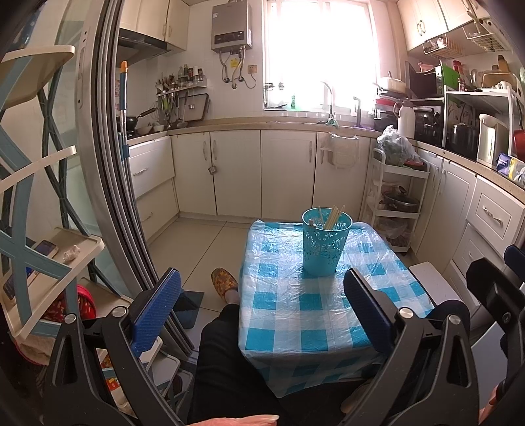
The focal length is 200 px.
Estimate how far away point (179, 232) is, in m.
1.519
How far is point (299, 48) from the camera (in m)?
1.383
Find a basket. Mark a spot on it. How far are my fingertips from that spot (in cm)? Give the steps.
Where the fingertips would meet: at (260, 265), depth ≈ 13.1 cm
Basket: at (323, 244), depth ≈ 47.3 cm
Forward = object depth − fingertip depth = 47.3 − 13.1 = 34.2 cm
Right of the fingertips ≈ 15.4 cm
Down from the fingertips ≈ 4.3 cm
Distance = √(forward² + right² + down²) = √(34.2² + 15.4² + 4.3²) = 37.8 cm
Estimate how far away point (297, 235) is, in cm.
71.4
